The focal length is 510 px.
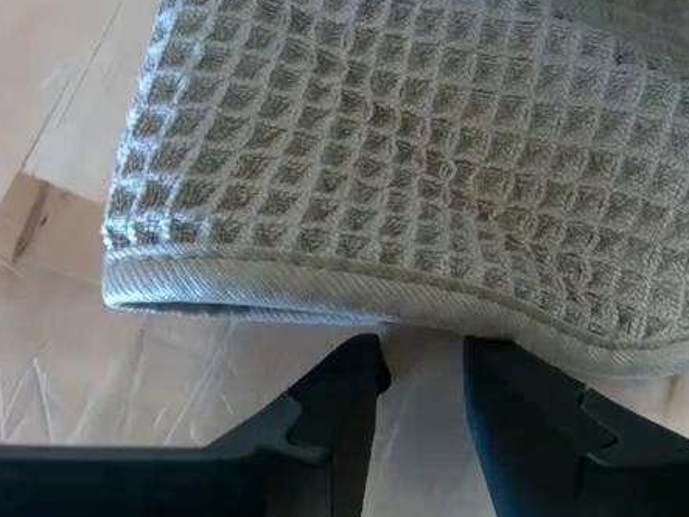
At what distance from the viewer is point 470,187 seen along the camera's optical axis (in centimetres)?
10.0

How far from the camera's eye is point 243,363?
0.109m

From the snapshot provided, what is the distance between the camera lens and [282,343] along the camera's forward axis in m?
0.109

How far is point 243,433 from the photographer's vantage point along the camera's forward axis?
2.44 inches

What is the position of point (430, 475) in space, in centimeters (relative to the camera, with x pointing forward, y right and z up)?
(10.2, 1.8, -4.5)

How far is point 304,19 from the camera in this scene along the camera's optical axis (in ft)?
0.330

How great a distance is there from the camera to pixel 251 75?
9.7 cm

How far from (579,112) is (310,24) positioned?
5.8cm

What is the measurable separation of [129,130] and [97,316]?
0.142 feet

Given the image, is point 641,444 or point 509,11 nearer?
point 641,444

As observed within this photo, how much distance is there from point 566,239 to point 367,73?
52mm

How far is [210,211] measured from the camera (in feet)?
0.295

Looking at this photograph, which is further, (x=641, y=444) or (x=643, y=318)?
(x=643, y=318)

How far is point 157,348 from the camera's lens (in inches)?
4.38

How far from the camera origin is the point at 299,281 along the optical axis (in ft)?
0.293

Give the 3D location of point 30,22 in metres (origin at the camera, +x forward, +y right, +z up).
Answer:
(0.126, -0.075, 0.057)

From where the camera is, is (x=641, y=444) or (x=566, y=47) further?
(x=566, y=47)

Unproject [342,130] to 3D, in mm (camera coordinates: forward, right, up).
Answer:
(99, 0, 25)

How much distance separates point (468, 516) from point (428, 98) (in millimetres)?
86

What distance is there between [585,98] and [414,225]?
0.153ft

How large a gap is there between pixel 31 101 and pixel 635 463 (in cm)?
13.9
